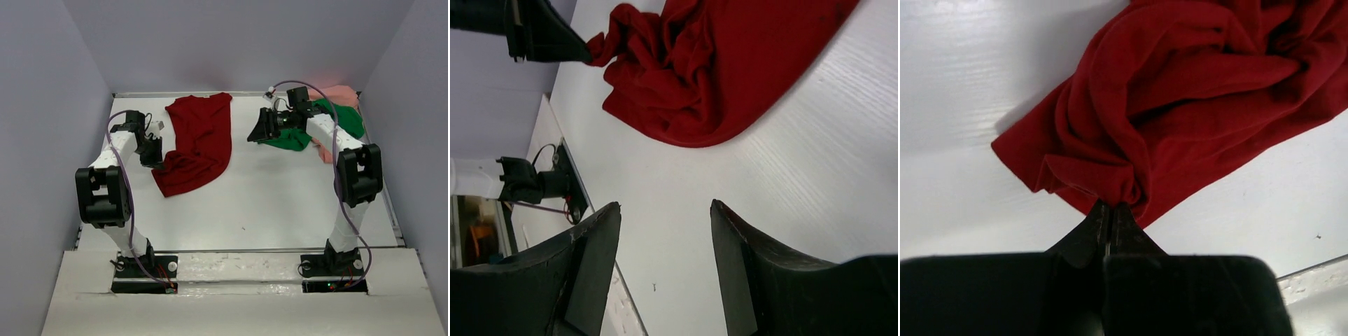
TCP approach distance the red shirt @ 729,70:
184mm
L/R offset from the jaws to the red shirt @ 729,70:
right: 63mm
